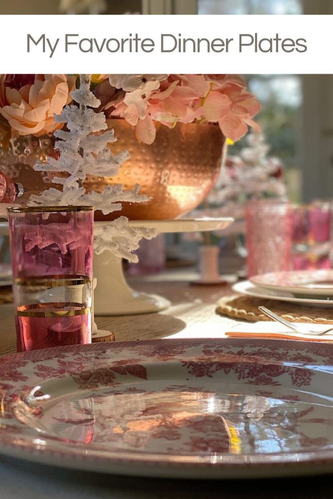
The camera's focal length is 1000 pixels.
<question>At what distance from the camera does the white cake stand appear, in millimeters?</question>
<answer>1249 millimeters</answer>
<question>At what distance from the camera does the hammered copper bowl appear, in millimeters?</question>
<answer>1185 millimeters</answer>
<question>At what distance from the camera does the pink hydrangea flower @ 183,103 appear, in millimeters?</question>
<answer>1052 millimeters</answer>
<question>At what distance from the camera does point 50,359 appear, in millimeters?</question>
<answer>825 millimeters</answer>
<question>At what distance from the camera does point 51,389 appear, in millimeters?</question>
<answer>791 millimeters</answer>
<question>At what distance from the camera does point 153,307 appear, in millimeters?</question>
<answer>1233 millimeters</answer>
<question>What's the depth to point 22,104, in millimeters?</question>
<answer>1024 millimeters</answer>
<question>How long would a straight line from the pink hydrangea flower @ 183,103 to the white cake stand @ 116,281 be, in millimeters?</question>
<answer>288 millimeters</answer>
